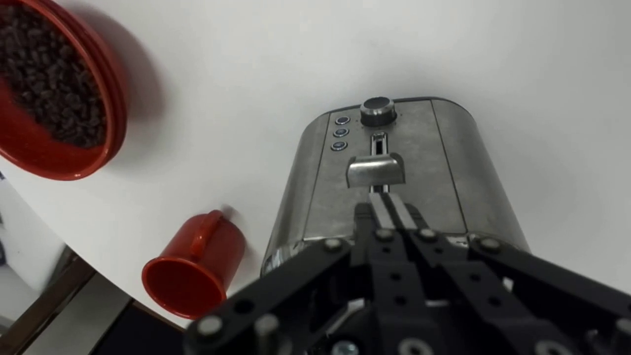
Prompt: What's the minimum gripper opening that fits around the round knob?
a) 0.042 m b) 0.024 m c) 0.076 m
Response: b

